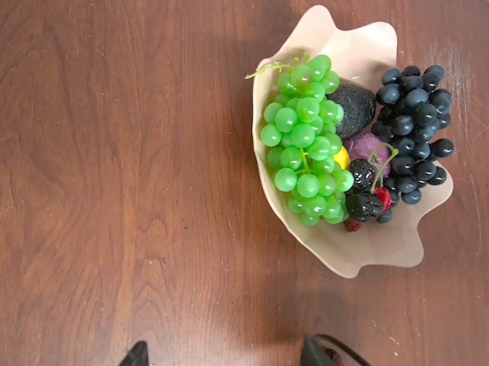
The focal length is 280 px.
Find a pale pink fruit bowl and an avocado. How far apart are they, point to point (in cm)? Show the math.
Pale pink fruit bowl: pixel (351, 39), depth ≈ 29.9 cm
Avocado: pixel (351, 108), depth ≈ 27.4 cm
Gap across the image ≈ 7.8 cm
Depth gap = 29.9 - 27.4 = 2.5 cm
Total distance = √(gap across the image² + depth gap²) = √(7.8² + 2.5²) = 8.2 cm
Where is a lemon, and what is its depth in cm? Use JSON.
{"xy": [342, 158], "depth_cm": 26.5}
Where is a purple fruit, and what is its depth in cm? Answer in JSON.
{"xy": [369, 144], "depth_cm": 28.8}
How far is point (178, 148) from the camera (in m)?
0.267
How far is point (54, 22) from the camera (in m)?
0.240
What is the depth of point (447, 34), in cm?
44.8
